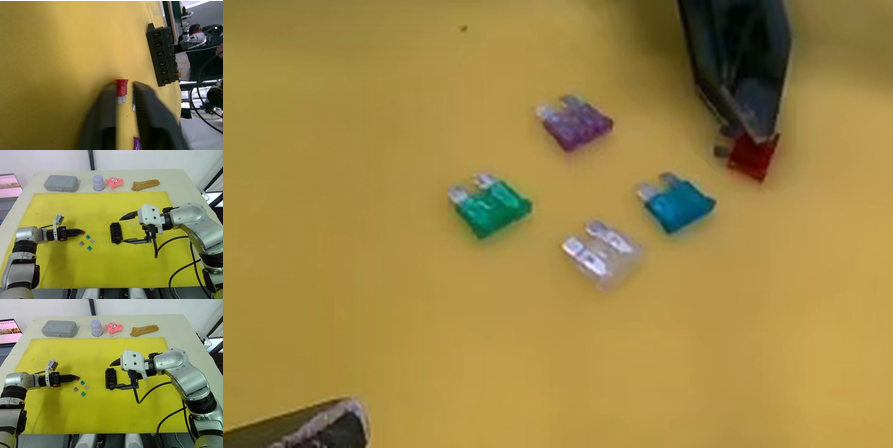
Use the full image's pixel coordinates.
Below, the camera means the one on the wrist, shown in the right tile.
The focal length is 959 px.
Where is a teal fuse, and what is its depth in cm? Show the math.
Pixel: (674, 202)
Endpoints: (658, 180), (696, 225)
Apparent size = √((696 − 658)² + (225 − 180)²) = 59 px
Real size ≈ 1.8 cm
Distance from the camera = focal length × real size ÷ apparent size = 959 × 1.8 ÷ 59 = 29.3 cm
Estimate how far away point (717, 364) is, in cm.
24.9
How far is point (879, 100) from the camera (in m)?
0.32
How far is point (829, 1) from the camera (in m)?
0.34
